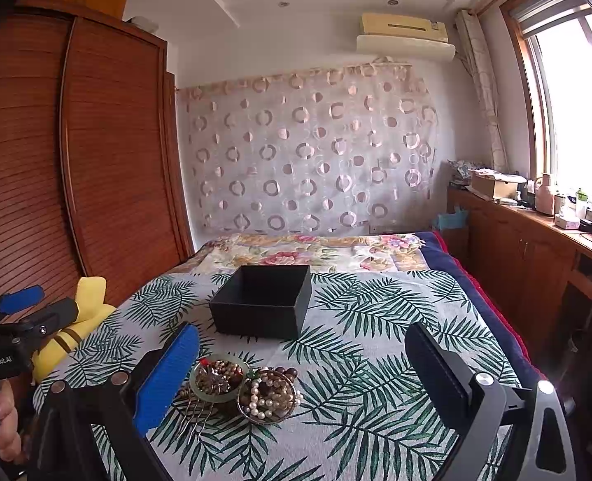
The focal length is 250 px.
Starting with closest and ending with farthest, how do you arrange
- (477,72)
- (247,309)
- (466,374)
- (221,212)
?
(466,374) → (247,309) → (477,72) → (221,212)

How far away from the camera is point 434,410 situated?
18.3 centimetres

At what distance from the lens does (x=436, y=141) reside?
6.048 feet

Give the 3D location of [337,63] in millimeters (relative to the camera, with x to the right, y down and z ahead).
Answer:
(342, -1537, 1778)

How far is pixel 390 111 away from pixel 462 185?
0.859 m

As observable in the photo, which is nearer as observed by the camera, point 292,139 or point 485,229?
point 485,229

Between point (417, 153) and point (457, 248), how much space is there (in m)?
0.867

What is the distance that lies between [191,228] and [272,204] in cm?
89.2

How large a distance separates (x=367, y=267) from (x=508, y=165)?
1562mm

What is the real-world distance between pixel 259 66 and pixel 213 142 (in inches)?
32.78

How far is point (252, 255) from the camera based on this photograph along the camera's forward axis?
1.412 metres

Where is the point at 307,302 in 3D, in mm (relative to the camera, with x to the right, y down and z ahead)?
(18, 98, 392)

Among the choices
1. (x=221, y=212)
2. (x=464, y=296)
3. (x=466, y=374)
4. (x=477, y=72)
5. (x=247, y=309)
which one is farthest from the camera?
(x=221, y=212)

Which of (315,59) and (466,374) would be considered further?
(315,59)

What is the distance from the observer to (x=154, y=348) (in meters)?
0.316

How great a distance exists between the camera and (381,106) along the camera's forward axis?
6.028 feet

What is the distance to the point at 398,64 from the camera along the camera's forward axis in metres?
1.675

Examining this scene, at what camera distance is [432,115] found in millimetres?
1772

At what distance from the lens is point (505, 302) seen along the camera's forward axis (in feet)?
3.627

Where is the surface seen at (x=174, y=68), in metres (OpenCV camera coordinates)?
(-1.235, -1.759, 1.921)

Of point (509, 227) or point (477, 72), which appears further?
point (477, 72)

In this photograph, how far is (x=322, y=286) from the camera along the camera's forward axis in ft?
1.512

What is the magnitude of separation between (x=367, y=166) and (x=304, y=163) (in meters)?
0.537
